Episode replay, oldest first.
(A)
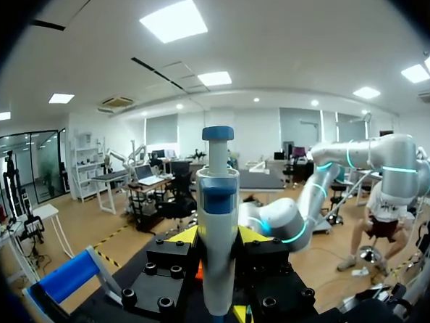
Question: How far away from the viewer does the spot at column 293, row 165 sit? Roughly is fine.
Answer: 4.3 m

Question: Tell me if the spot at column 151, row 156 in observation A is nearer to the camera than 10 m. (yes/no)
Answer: Yes

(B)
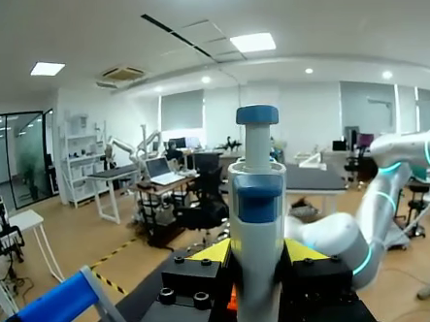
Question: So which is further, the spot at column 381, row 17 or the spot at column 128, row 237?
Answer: The spot at column 128, row 237

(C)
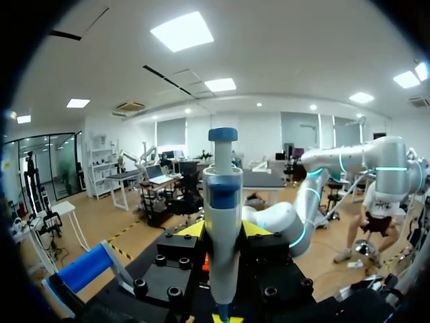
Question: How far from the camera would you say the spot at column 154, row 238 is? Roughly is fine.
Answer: 1.7 m

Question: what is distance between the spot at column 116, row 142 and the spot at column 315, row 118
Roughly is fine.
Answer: 7.5 m

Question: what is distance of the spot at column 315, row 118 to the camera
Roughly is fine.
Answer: 4.5 m

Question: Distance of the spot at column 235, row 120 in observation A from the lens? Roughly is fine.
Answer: 5.1 m

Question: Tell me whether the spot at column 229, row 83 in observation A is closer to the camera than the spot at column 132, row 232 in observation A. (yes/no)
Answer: No

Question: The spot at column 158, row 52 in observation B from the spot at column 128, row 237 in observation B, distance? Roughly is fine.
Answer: 2.8 m

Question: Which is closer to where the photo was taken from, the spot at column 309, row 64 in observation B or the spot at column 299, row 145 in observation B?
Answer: The spot at column 309, row 64 in observation B

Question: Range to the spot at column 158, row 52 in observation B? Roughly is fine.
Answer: 3.0 m

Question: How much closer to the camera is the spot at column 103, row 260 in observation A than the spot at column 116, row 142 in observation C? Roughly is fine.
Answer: 2.8 m

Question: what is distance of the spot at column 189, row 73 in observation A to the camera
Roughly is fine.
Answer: 2.5 m

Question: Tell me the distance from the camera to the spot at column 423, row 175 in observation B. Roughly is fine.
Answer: 1.4 m

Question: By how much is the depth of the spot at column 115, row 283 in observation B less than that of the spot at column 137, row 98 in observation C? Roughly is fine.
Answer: 1.3 m

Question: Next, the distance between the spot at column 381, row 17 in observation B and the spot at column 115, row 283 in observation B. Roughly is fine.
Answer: 3.9 m

